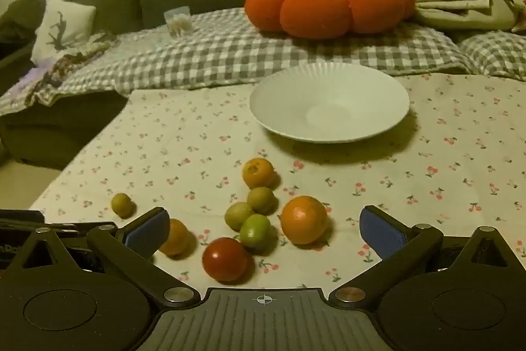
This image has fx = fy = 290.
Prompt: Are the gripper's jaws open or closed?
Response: They are open.

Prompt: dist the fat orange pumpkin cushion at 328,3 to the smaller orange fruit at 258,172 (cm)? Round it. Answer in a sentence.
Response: The smaller orange fruit at 258,172 lies at a distance from the fat orange pumpkin cushion at 328,3 of about 33 centimetres.

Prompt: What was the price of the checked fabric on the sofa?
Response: The photo cannot show that.

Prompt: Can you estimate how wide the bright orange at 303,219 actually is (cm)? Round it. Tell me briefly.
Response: The bright orange at 303,219 measures 4 centimetres across.

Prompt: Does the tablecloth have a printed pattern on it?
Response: Yes, it does.

